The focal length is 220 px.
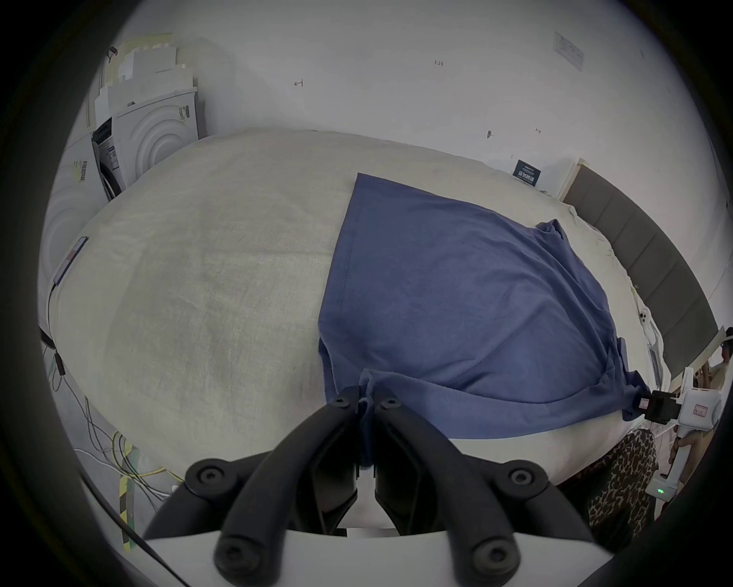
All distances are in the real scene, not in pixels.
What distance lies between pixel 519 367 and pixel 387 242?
0.23 meters

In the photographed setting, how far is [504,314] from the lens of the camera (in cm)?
23.9

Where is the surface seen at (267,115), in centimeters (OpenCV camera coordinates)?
(-53.3, -95.4, 81.3)

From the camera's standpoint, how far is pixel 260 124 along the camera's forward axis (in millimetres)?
845

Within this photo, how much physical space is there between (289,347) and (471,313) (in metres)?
0.20

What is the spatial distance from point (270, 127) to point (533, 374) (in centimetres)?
139.4

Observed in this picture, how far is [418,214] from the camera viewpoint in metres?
0.35

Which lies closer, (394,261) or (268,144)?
(394,261)

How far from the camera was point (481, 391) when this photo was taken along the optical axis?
171 mm

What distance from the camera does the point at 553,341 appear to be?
0.734 ft

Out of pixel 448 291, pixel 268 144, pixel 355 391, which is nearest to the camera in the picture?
pixel 355 391

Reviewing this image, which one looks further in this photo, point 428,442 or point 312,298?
point 312,298

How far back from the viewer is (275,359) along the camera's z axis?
17.2 cm

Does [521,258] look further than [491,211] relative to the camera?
No

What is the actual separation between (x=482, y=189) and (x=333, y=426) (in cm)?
69.0

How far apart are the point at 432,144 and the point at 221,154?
949 millimetres

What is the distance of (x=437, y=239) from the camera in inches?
12.39

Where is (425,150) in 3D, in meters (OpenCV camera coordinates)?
(0.252, -0.621, 0.784)

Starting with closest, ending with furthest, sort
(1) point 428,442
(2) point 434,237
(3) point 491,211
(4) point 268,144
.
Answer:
(1) point 428,442, (2) point 434,237, (3) point 491,211, (4) point 268,144

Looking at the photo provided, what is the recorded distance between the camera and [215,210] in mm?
296

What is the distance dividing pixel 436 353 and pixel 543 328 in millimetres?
182

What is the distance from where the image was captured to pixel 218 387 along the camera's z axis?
14.5 centimetres

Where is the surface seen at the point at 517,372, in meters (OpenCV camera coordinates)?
(0.165, 0.086, 0.191)
